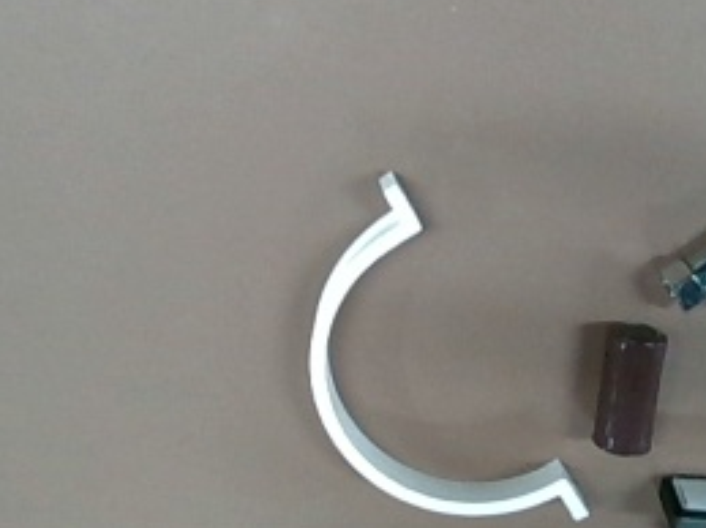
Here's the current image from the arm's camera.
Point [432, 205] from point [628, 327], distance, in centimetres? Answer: 11.6 centimetres
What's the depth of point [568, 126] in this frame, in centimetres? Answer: 49.9 centimetres
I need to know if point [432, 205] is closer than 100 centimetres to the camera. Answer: Yes
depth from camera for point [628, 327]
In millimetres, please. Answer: 518 millimetres
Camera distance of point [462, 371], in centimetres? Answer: 53.4 centimetres
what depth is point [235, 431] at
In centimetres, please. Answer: 54.5 centimetres
